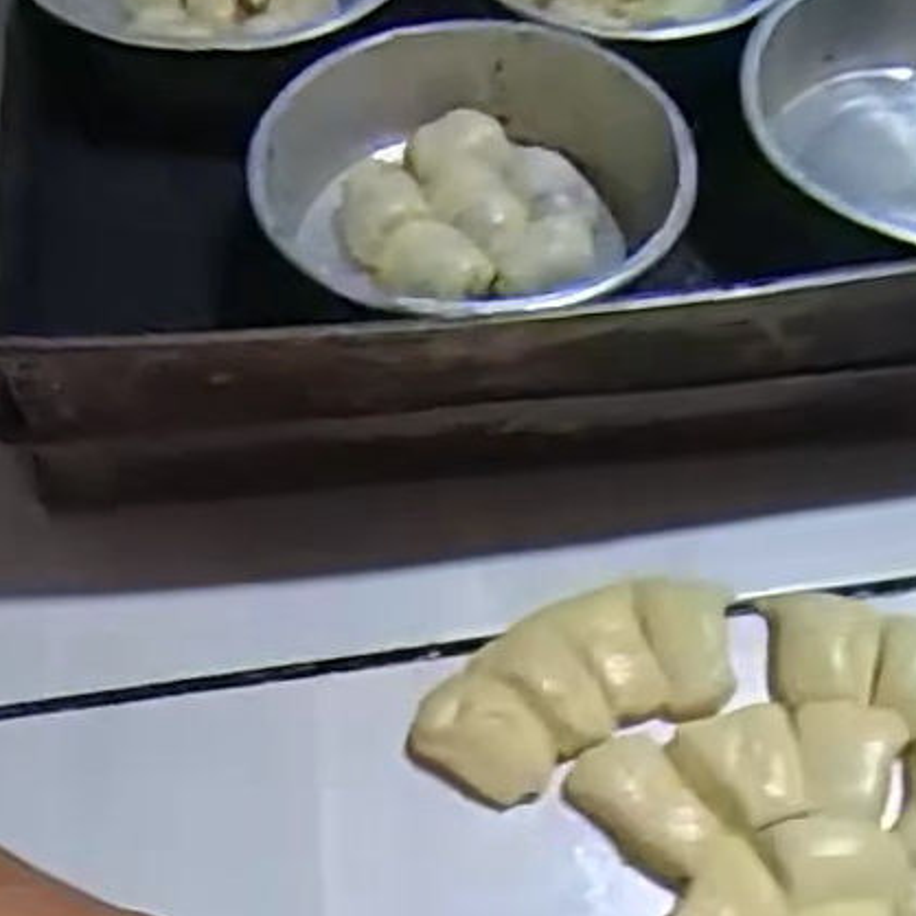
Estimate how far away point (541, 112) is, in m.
0.44
